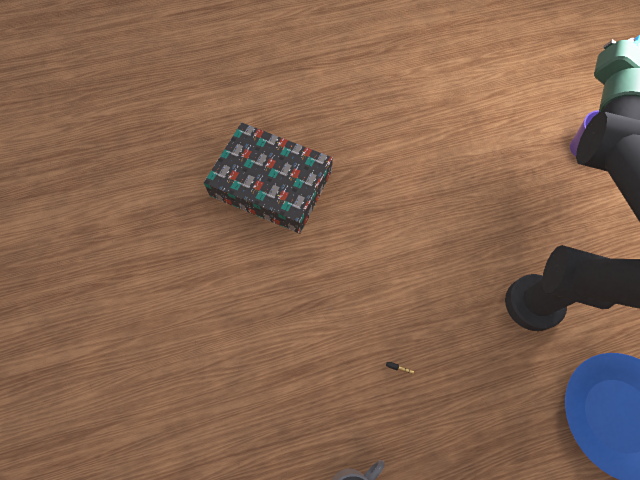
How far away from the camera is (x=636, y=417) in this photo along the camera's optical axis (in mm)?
779

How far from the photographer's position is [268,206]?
0.868 m

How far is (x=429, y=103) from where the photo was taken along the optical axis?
1039 mm

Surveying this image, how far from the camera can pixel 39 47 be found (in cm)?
109.4

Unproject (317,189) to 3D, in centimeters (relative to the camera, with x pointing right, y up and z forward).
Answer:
(-0.5, 10.2, 89.4)

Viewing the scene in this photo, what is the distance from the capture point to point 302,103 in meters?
1.036

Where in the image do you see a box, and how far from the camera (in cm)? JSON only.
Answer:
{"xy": [269, 177], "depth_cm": 89.3}

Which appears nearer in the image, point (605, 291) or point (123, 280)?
point (605, 291)

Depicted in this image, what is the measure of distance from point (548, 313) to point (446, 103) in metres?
0.525

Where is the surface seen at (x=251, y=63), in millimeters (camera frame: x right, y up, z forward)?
(-166, 429, 1080)

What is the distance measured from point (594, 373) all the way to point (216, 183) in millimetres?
789

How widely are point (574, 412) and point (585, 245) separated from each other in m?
0.333

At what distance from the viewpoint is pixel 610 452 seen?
75.5 centimetres

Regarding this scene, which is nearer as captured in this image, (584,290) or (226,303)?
(584,290)

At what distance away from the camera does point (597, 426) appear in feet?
2.536

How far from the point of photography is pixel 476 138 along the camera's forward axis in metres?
1.003

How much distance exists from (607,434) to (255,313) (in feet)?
2.148

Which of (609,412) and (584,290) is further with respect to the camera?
(609,412)
